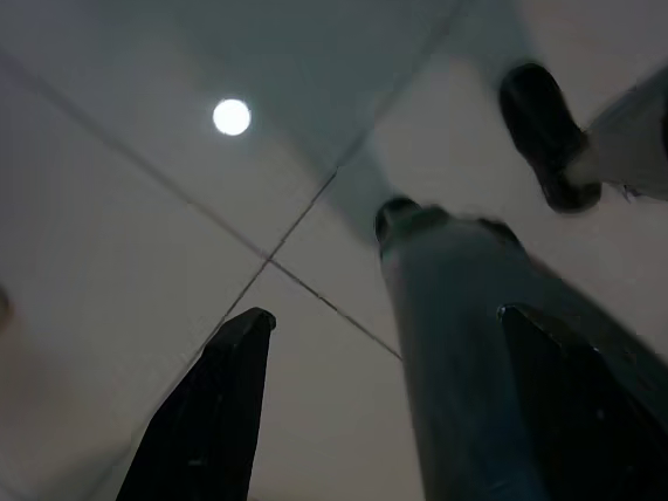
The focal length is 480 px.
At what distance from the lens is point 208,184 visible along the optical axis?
0.611 meters

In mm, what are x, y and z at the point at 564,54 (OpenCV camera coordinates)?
(276, -235, 569)

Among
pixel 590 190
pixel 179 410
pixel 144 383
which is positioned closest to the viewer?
pixel 179 410

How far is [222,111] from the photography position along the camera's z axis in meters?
0.587

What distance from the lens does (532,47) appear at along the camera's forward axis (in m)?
0.568

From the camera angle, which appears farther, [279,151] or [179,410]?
[279,151]

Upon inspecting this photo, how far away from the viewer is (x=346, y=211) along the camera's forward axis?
0.620 metres

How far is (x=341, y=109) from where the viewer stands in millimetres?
587

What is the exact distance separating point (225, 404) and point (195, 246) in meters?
0.578

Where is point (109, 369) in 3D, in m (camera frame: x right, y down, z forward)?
(-0.324, 0.171, 0.689)

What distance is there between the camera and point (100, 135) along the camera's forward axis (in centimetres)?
59.7

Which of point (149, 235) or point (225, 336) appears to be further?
point (149, 235)

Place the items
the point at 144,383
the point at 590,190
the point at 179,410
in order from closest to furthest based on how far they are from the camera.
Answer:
the point at 179,410 < the point at 590,190 < the point at 144,383

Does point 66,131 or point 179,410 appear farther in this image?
point 66,131

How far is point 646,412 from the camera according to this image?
0.069m

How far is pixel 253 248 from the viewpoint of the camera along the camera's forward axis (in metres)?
0.634

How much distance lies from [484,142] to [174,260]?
1.405 ft

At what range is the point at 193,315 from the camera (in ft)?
2.157

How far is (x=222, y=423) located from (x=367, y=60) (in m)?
0.560

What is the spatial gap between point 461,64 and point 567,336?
0.553m

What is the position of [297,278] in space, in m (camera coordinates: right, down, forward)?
(-0.048, 0.037, 0.643)

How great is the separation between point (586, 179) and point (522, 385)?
528mm

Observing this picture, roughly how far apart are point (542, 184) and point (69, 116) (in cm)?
59.4
